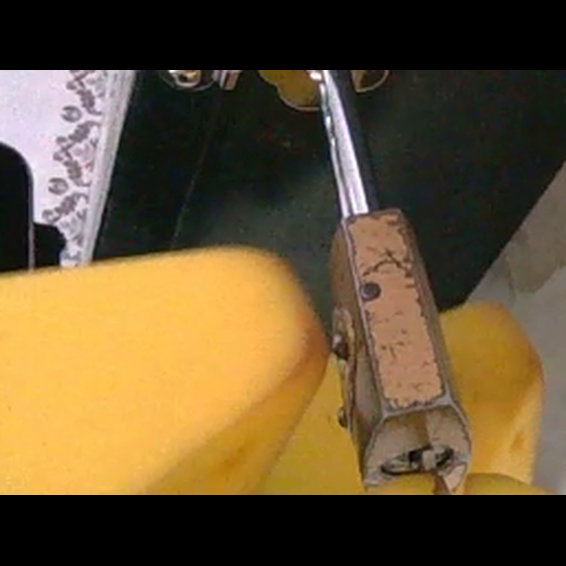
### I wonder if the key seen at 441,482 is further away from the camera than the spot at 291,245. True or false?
False

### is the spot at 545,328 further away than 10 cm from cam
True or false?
True

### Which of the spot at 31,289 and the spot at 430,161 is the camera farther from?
The spot at 430,161

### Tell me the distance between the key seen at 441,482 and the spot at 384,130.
About 8.8 cm

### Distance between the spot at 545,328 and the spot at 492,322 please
About 4.8 cm

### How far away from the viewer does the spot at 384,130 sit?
About 16.2 cm

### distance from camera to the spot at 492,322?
About 12.9 cm

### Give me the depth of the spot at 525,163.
About 16.9 cm

